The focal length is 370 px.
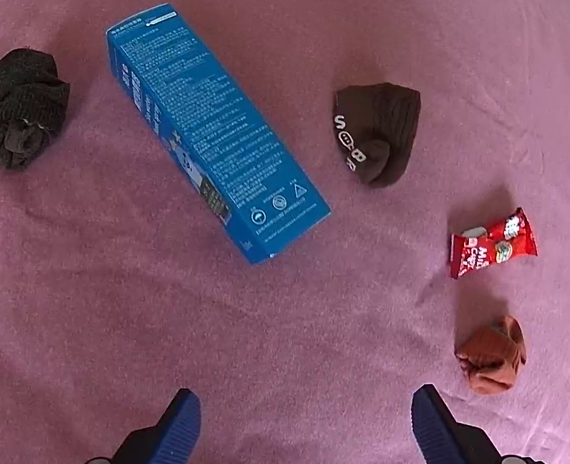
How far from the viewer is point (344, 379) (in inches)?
9.39

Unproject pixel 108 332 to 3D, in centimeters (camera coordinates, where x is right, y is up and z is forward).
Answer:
(-10.7, -5.6, 20.0)

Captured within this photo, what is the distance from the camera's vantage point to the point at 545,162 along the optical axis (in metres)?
0.349

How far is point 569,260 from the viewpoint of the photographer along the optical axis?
1.120 ft

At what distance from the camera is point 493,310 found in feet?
0.952

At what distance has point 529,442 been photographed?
28.9 centimetres

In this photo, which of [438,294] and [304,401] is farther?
[438,294]

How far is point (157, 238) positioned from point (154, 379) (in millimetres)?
86

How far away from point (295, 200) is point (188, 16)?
179 mm

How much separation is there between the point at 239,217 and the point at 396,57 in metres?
0.220

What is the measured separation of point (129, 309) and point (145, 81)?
0.132 m

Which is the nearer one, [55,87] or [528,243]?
[55,87]

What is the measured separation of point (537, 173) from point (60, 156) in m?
0.441

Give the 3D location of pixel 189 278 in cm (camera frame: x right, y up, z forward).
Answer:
(-5.8, -2.7, 22.0)

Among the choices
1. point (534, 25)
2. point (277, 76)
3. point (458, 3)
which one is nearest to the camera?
point (277, 76)

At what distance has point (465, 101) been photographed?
0.316m

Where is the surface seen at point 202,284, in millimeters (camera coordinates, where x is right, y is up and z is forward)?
(-50, -31, 221)

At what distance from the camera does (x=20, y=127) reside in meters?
0.170

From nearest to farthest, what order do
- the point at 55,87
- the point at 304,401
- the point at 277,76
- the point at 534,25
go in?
the point at 55,87 → the point at 304,401 → the point at 277,76 → the point at 534,25

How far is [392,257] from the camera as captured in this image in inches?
10.36

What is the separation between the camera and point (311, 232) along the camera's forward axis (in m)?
0.247

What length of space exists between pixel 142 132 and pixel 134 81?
0.038 metres

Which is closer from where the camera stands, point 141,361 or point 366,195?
point 141,361
